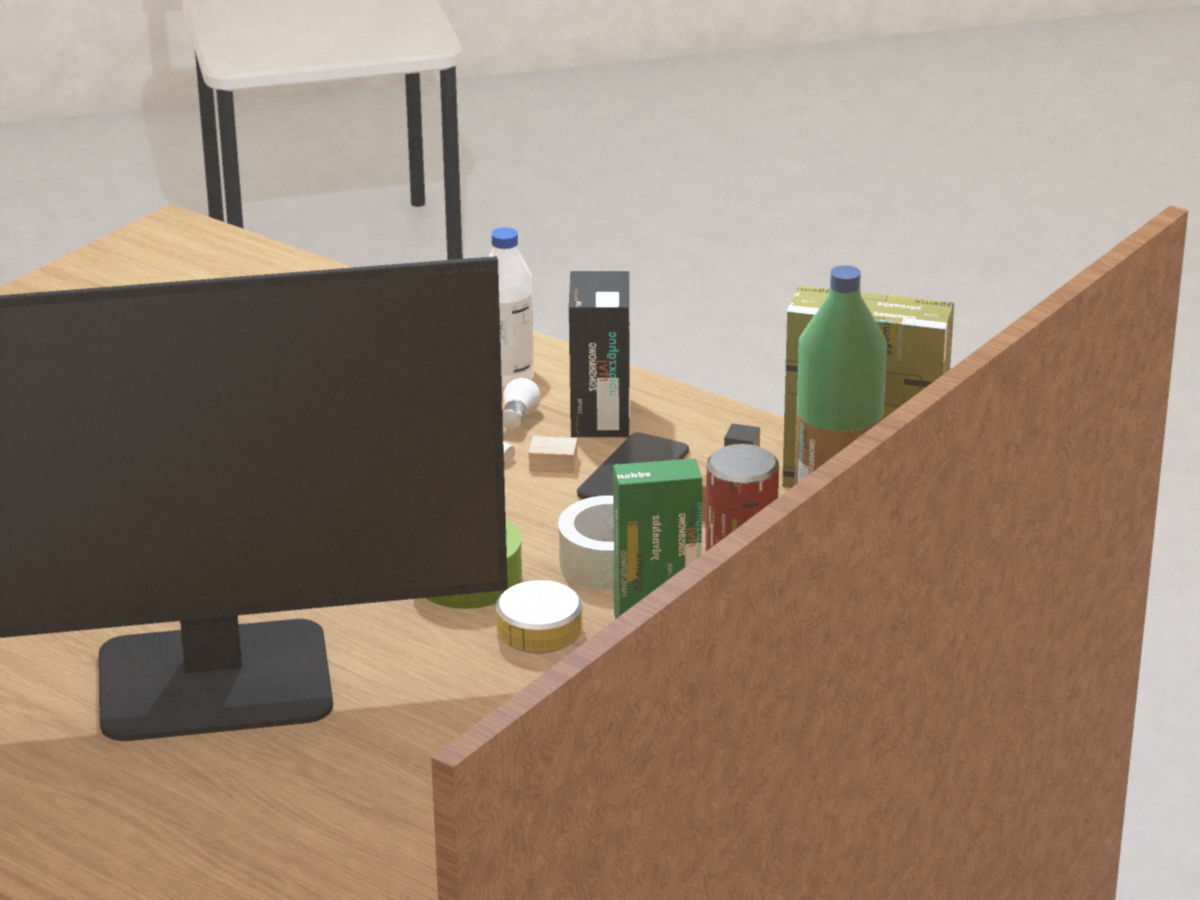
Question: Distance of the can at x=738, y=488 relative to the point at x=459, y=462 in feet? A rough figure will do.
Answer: 1 foot

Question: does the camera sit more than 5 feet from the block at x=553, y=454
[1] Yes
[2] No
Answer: 1

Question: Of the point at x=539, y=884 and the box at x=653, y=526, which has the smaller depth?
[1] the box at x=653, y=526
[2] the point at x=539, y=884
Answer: 2

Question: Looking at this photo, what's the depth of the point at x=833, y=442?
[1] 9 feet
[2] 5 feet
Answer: 1

